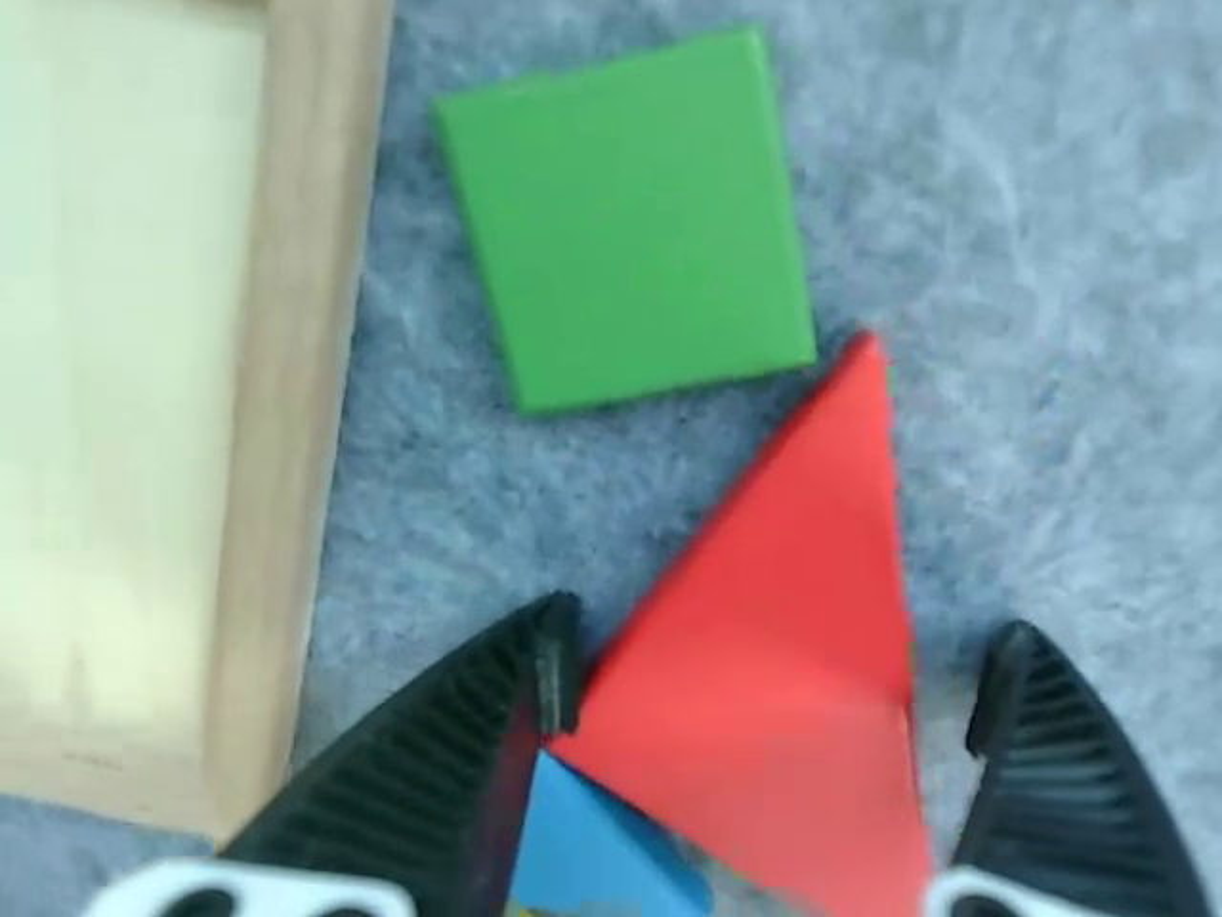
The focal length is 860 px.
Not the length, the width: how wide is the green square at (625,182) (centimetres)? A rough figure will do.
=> 3 cm
